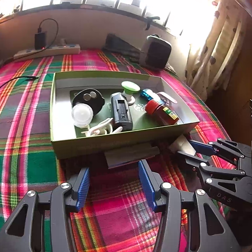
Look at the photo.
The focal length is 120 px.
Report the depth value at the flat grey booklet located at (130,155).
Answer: Approx. 14.0cm.
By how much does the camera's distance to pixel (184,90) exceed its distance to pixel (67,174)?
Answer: Approx. 29.0cm.
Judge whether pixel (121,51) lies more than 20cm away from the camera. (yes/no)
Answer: Yes.
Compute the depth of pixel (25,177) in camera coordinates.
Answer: Approx. 8.5cm.
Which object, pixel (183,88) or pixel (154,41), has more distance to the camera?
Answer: Pixel (183,88).
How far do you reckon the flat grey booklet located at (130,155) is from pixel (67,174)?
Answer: Approx. 7.6cm.
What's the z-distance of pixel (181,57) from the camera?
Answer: Approx. 62.5cm.
